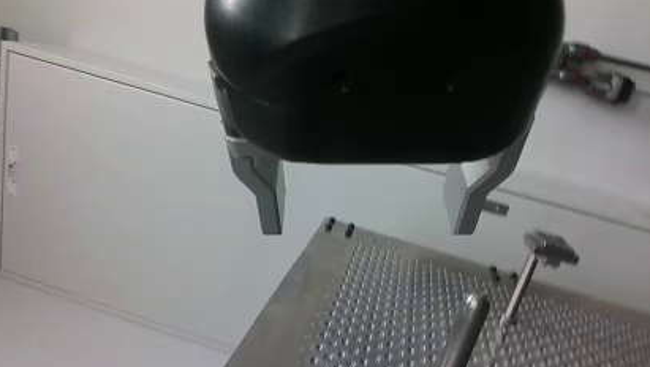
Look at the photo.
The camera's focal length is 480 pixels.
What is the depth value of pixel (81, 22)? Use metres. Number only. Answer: 1.466
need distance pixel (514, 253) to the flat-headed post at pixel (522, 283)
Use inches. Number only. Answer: 25.6
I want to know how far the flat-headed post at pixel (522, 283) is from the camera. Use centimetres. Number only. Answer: 53.0
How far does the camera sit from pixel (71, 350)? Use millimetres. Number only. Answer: 1261
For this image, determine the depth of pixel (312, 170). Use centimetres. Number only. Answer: 118.3
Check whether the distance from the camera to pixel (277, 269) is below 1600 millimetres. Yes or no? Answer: yes
